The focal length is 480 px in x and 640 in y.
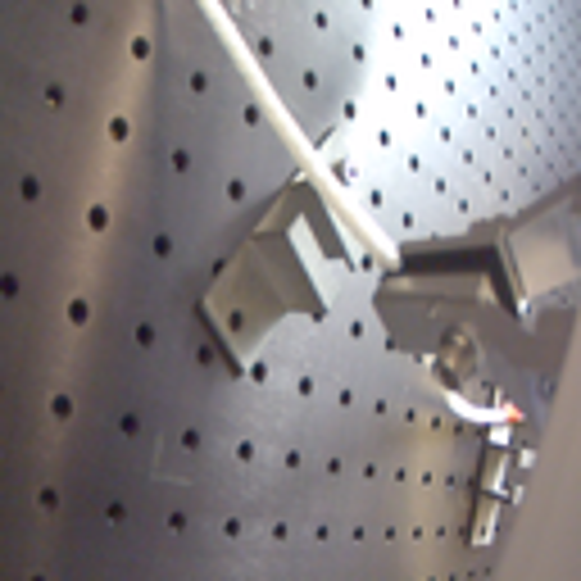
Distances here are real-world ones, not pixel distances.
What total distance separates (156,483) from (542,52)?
39.1cm

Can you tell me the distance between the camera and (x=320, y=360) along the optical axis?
8.29 inches

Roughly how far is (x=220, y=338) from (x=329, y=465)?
80 millimetres

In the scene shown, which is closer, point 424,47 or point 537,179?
point 424,47

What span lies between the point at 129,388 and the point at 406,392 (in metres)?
0.146

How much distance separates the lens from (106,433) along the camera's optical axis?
154 mm

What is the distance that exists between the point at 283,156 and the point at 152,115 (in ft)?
0.191

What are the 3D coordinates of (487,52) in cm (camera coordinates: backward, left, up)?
(-29.8, -13.4, 12.7)

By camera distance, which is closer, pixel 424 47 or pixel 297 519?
pixel 297 519

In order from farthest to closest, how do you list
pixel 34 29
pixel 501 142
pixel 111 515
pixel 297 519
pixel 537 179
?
1. pixel 537 179
2. pixel 501 142
3. pixel 297 519
4. pixel 111 515
5. pixel 34 29

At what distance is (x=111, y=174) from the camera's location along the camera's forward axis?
154 mm

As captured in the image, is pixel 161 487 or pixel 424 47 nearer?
pixel 161 487

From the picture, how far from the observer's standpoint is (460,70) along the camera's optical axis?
0.906 ft

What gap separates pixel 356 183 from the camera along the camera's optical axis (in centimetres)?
21.4

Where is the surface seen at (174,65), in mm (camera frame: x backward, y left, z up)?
(-167, 45, 64)

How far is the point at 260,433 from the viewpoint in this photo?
0.193m

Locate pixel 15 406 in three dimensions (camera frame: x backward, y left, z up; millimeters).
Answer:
(-135, 90, -27)

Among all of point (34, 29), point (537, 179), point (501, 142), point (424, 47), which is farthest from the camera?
point (537, 179)

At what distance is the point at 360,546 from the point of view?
229mm

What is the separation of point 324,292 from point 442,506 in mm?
159

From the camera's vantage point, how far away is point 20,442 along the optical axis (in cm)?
13.6

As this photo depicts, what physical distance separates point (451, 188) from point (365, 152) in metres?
0.073

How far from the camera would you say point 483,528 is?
30.0 centimetres
